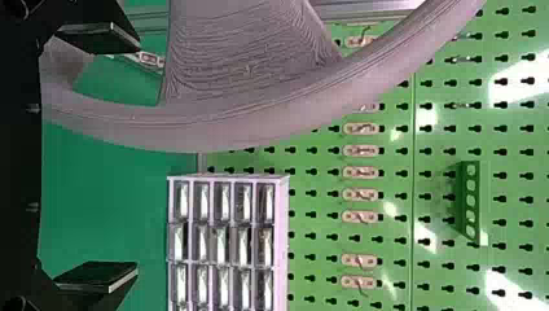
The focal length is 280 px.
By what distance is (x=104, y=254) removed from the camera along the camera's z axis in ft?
1.311

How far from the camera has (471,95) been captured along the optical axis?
1.958 ft

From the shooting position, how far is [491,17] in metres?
0.591

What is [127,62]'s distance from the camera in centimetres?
43.5

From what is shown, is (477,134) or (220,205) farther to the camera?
(477,134)

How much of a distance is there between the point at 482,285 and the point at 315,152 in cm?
45.8

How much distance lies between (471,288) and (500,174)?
0.836ft

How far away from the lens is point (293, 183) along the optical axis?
2.162 ft

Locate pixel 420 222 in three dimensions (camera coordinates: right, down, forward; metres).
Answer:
(0.318, 0.141, 0.613)

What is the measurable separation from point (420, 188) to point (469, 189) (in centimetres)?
9.1

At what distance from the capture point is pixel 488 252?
59.1cm

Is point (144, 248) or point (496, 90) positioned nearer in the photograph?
point (144, 248)

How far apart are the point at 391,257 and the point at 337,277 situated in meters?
0.131

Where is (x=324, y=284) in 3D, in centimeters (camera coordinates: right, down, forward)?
(11.2, 29.3, 64.6)

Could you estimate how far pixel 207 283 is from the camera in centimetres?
53.2

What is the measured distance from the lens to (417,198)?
614 mm

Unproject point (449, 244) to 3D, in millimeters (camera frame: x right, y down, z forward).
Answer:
(383, 189, 610)

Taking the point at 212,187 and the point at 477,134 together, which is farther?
the point at 477,134

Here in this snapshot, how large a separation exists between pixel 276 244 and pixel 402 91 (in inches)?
16.91

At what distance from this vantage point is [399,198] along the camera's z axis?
620mm

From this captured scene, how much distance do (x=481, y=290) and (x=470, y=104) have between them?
1.321ft
